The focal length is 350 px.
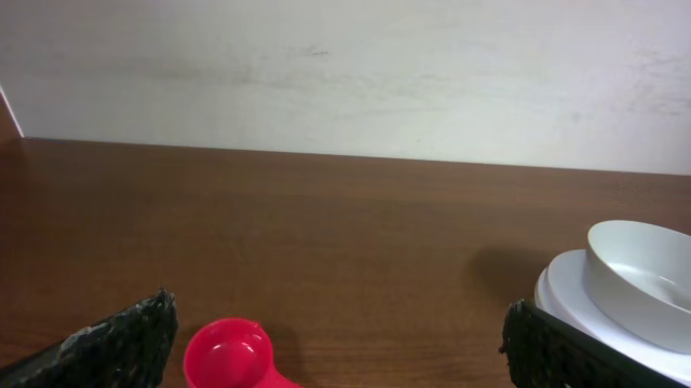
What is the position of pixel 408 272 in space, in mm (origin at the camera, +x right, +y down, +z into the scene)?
(66, 82, 372)

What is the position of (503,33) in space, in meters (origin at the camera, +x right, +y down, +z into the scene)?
(0.244, -0.250, 0.539)

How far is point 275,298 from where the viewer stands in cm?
32.8

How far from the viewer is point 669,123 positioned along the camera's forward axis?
606mm

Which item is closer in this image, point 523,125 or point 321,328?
point 321,328

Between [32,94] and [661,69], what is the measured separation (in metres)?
1.036

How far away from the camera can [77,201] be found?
17.57 inches

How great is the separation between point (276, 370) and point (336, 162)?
0.390 metres

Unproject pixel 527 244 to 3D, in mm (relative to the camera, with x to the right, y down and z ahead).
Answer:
(223, 61, 431)

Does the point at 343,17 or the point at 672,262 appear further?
the point at 343,17

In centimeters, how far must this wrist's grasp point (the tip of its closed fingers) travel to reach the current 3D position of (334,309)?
23.6

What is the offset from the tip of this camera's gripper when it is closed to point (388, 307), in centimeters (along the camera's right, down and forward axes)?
(4.0, 7.2, 23.1)

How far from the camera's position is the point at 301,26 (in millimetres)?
535

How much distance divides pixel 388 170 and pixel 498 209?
0.602 feet

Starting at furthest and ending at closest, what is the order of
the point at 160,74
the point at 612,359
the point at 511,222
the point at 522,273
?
the point at 160,74 > the point at 511,222 > the point at 522,273 > the point at 612,359

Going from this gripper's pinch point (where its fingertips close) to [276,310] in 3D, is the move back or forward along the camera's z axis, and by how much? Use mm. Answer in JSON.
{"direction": "forward", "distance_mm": 219}

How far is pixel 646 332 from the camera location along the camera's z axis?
0.831ft

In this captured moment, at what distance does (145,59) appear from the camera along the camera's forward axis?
555 mm

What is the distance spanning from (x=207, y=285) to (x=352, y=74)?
1.289ft

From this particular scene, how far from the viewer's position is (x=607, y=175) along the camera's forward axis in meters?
0.635

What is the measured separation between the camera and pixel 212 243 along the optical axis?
1.288 feet

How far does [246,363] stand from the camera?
25.6 centimetres

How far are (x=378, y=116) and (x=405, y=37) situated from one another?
13.1cm

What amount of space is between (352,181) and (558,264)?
0.300 meters

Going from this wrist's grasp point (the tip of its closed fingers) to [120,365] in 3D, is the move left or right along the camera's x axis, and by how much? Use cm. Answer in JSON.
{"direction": "left", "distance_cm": 4.6}

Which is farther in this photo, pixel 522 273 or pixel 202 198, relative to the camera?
pixel 202 198

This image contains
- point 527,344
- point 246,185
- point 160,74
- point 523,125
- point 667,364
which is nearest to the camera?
point 527,344
